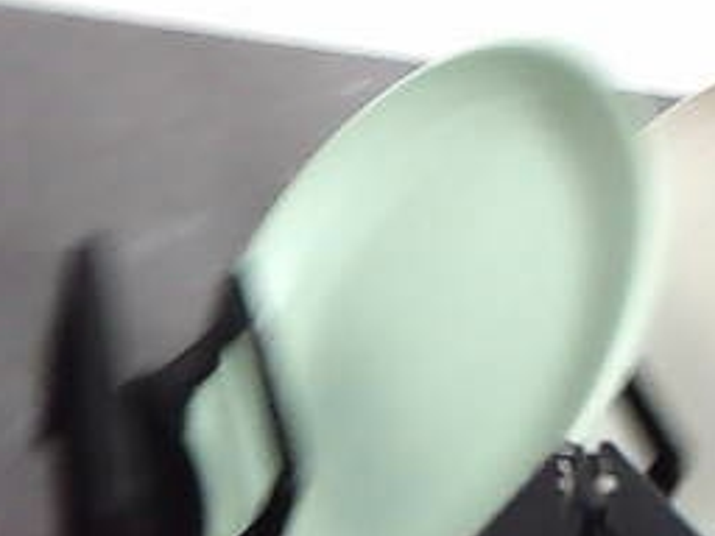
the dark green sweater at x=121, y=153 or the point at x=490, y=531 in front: Dark green sweater not visible
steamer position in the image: Not found
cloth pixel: Not found
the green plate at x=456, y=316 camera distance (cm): 42.7
